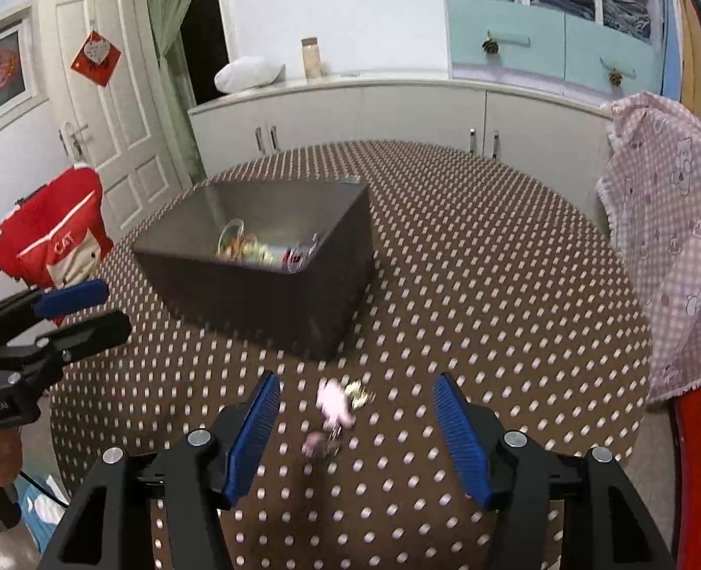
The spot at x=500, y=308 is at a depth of 18.5 cm.
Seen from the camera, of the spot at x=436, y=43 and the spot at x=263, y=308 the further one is the spot at x=436, y=43.
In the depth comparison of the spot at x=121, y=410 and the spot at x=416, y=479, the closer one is the spot at x=416, y=479.
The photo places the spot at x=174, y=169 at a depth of 196.4 cm.
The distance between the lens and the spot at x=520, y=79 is 70.5 cm.
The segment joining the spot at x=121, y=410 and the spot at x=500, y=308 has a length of 25.8 cm.
